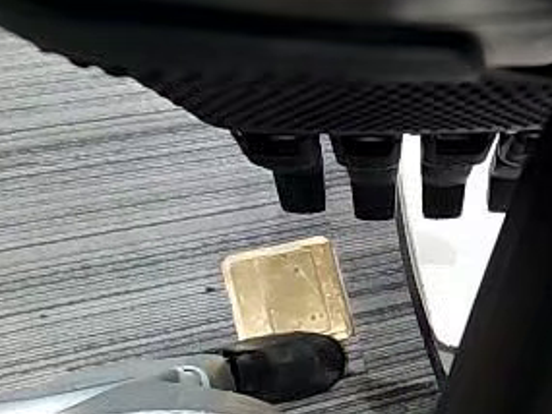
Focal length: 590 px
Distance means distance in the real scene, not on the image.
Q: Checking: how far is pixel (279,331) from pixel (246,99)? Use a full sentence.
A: Going straight from pixel (279,331) to pixel (246,99) covers 55.4 cm.
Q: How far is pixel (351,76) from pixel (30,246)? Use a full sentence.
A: In the real scene, pixel (351,76) and pixel (30,246) are separated by 66.1 cm, point to point.
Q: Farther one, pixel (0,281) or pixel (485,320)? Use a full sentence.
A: Comparing how far pixel (0,281) and pixel (485,320) are from the camera, the farther is pixel (0,281).
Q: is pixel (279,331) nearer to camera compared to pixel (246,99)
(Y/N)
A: N
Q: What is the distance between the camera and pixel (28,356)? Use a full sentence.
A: The picture puts pixel (28,356) at a depth of 63.5 cm.
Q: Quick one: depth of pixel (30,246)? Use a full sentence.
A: The z-distance from the camera to pixel (30,246) is 67.4 cm.
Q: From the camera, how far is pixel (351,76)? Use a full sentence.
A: Pixel (351,76) is at a depth of 6.5 cm.
